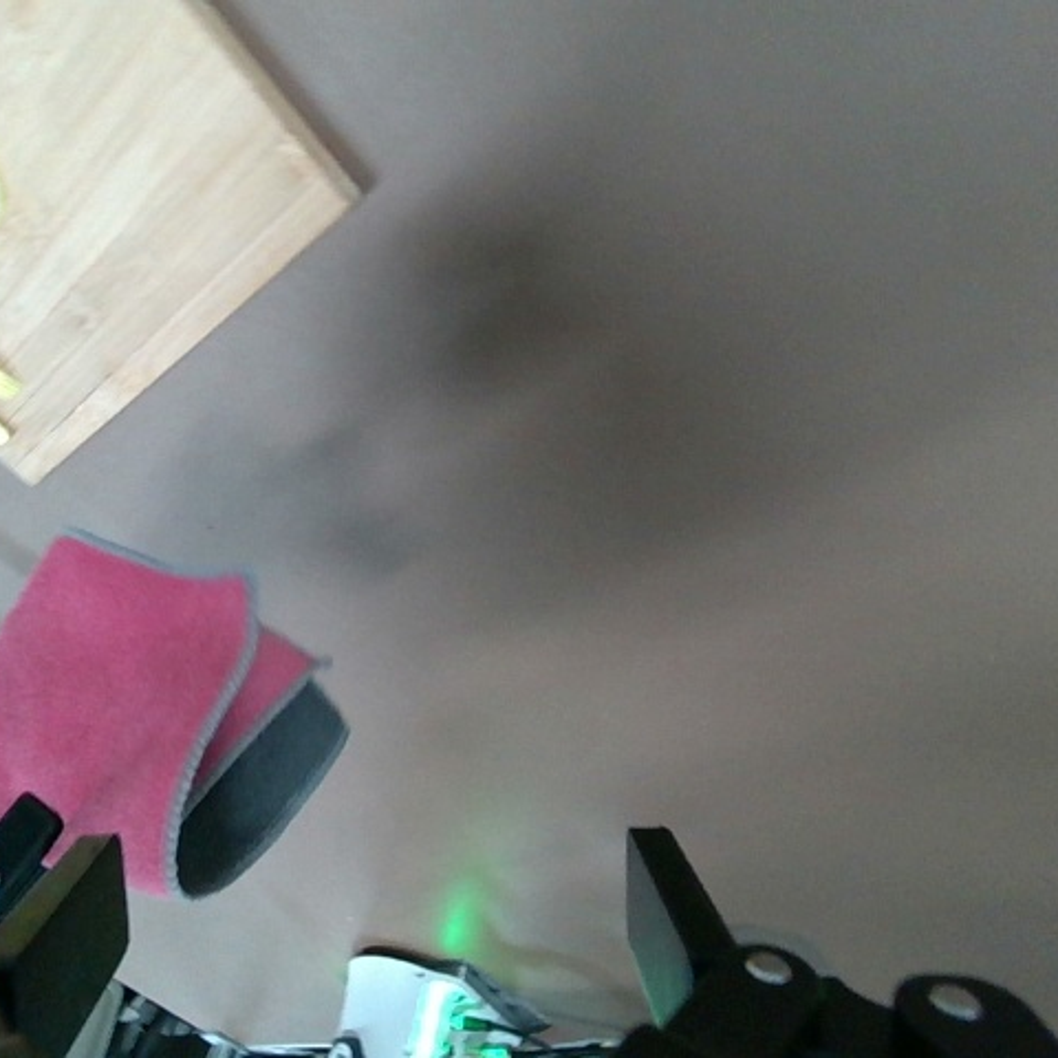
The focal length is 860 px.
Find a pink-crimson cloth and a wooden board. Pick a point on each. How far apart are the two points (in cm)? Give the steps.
Pink-crimson cloth: pixel (128, 677), depth ≈ 34.6 cm
Wooden board: pixel (168, 181), depth ≈ 39.7 cm
Gap in the image plane ≈ 22.3 cm
Depth gap = 39.7 - 34.6 = 5.1 cm
Distance = sqrt(gap in the image plane^2 + depth gap^2) = sqrt(22.3^2 + 5.1^2) = 22.9 cm
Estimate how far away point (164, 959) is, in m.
1.20
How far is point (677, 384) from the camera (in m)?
0.41
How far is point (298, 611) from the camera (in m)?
0.60
